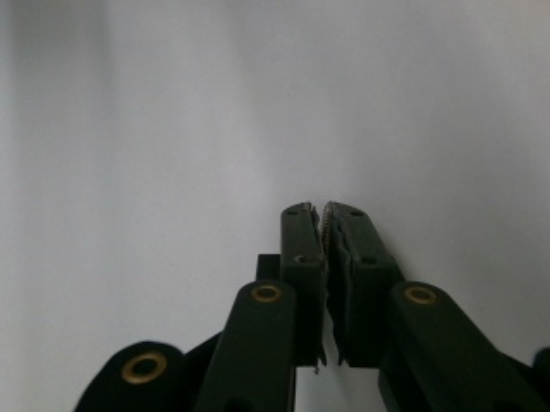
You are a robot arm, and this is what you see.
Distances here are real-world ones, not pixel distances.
the spot at <348, 141> / the spot at <461, 35> distance	0.063 m
the spot at <42, 146> z distance from camera	0.141 m
the spot at <348, 141> z-depth	0.128 m
d(the spot at <145, 339>, the spot at <250, 318>)	0.065 m
distance camera to the spot at <193, 308>	0.114 m
distance camera to the spot at <250, 318>	0.062 m
